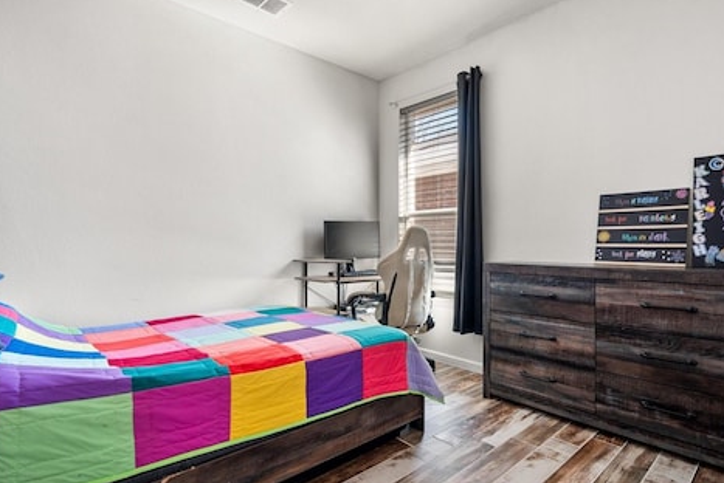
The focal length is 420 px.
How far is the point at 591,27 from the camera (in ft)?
8.62

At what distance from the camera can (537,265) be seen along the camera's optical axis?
2438 millimetres

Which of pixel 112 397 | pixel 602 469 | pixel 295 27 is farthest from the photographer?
pixel 295 27

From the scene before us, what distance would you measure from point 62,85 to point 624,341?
358 centimetres

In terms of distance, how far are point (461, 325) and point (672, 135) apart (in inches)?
76.2

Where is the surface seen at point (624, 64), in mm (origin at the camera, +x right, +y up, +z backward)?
(1657, 1120, -2459)

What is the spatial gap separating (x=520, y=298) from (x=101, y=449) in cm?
215

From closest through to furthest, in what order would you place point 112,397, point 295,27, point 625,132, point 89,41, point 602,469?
point 112,397 → point 602,469 → point 625,132 → point 89,41 → point 295,27

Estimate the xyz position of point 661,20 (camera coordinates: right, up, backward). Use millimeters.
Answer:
(1784, 1315, -2296)

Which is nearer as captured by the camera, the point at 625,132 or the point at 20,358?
the point at 20,358

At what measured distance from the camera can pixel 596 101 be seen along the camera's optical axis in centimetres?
260

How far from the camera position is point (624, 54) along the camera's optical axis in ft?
8.08

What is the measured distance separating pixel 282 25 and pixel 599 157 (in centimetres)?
258

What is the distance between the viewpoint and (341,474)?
6.31ft

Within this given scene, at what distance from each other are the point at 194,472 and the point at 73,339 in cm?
110

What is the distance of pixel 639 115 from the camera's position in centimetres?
238

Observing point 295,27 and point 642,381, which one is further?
point 295,27

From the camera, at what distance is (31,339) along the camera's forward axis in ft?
6.12

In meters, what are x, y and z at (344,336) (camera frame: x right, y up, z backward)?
(-0.07, -0.48, -2.14)

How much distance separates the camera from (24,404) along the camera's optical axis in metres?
1.32

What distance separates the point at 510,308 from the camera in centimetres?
258

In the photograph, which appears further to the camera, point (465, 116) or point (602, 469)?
point (465, 116)

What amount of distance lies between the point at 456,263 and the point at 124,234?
7.83 ft
